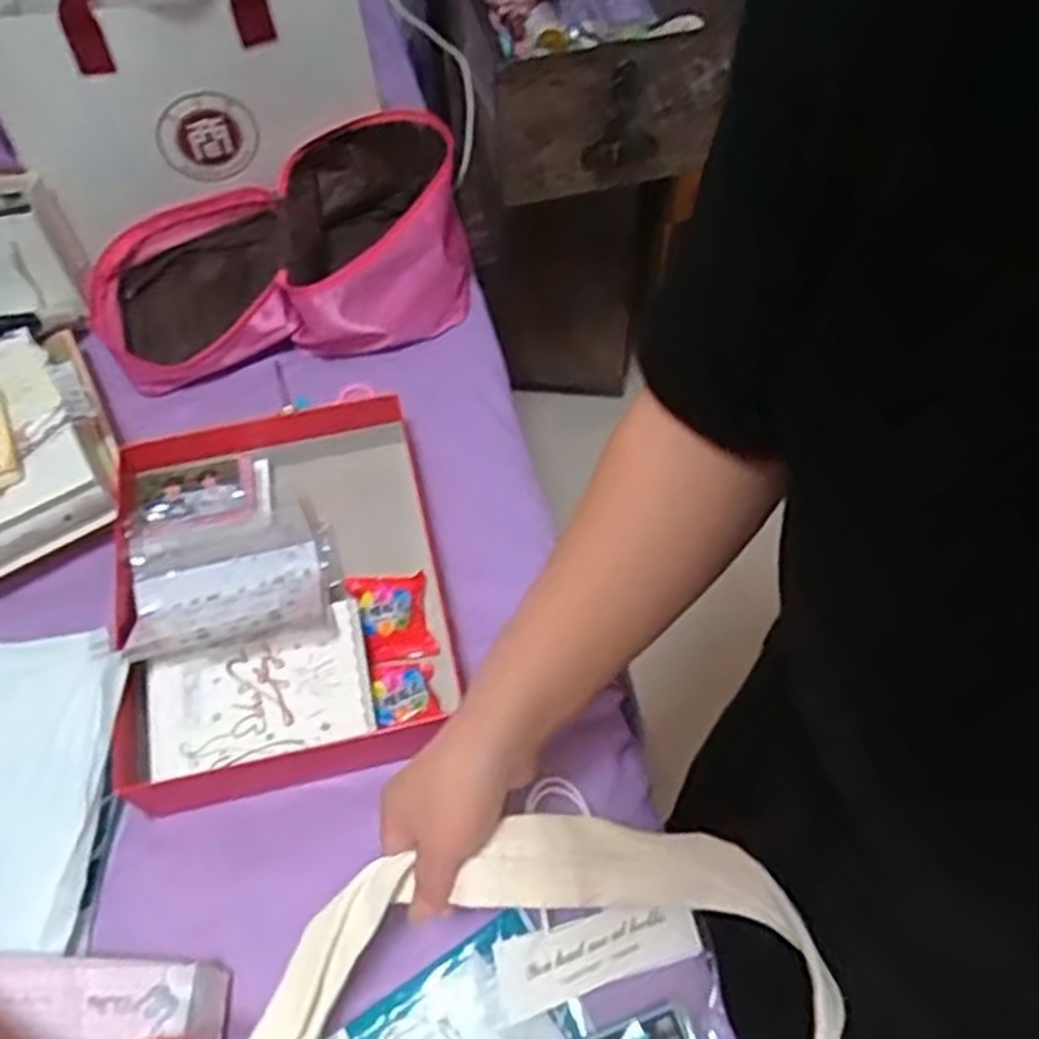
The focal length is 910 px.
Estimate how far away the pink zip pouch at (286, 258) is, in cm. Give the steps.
Opposite edges: (86, 292), (462, 219)
Physical size ≈ 38.0 cm
Size in the image = √((462 - 86)² + (292 - 219)²) = 383 px
Depth = focal length × physical size / size in the image = 910 × 38.0 / 383 = 90.3 cm
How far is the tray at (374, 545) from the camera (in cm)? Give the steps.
Opposite edges: (286, 411), (286, 788)
Physical size ≈ 29.3 cm
Size in the image = 788 - 411 = 377 px
Depth = focal length × physical size / size in the image = 910 × 29.3 / 377 = 70.7 cm
